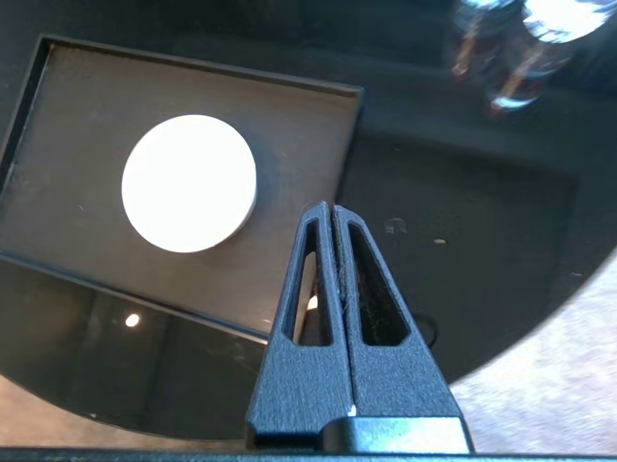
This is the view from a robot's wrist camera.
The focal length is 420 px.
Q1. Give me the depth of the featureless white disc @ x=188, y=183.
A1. The depth at the featureless white disc @ x=188, y=183 is 37.8 centimeters.

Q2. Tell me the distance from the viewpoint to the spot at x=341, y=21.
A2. The camera is separated from the spot at x=341, y=21 by 42.7 centimeters.

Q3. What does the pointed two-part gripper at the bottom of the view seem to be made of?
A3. Dark, textured plastic

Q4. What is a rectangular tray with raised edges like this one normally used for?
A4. Holding or carrying items

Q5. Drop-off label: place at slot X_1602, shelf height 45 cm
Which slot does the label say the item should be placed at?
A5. X_1602

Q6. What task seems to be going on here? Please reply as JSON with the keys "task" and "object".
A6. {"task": "moving the gripper near an object, perhaps to pick it up or just after placing it", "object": "round white object on a dark tray"}

